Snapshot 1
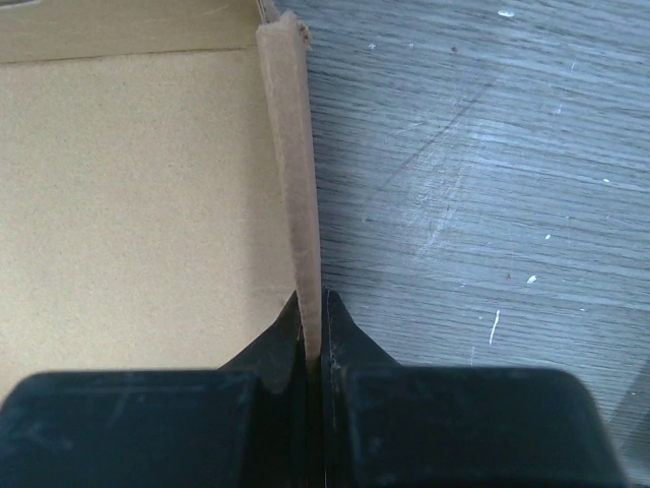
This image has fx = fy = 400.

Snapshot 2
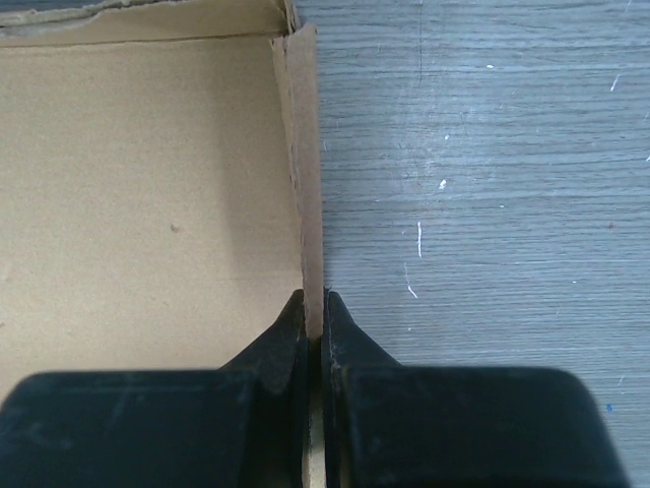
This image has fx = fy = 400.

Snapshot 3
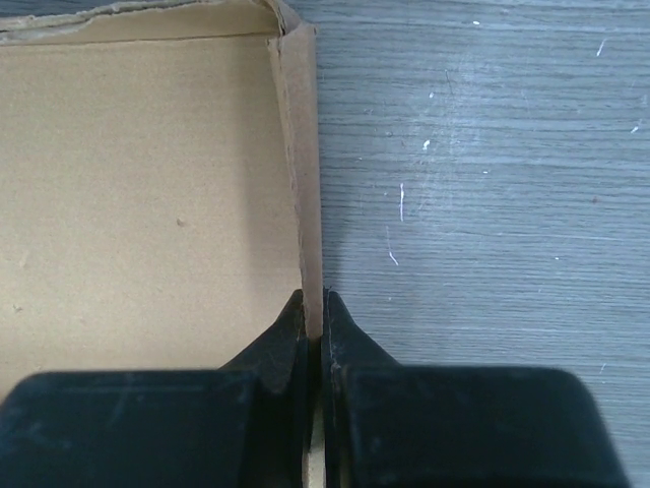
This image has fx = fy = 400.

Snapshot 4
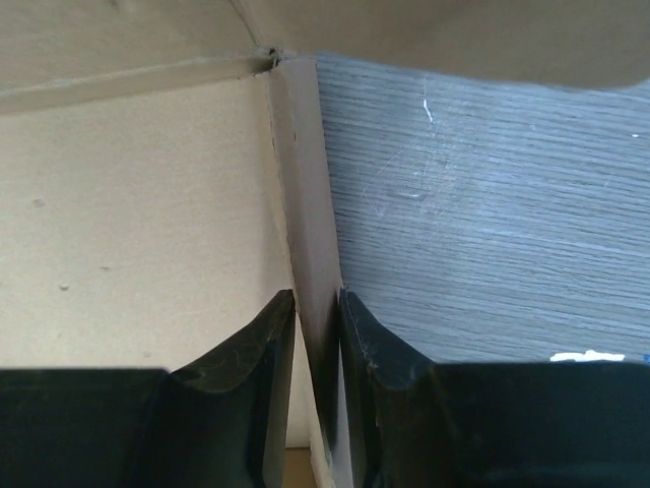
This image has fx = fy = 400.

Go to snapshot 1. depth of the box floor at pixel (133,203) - 14 centimetres.
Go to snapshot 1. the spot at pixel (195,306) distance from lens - 16 centimetres.
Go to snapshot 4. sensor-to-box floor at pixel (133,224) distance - 16 centimetres.
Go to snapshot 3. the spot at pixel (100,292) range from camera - 17 centimetres.
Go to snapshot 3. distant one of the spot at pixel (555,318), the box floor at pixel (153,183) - The spot at pixel (555,318).
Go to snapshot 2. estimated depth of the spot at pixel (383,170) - 15 centimetres.
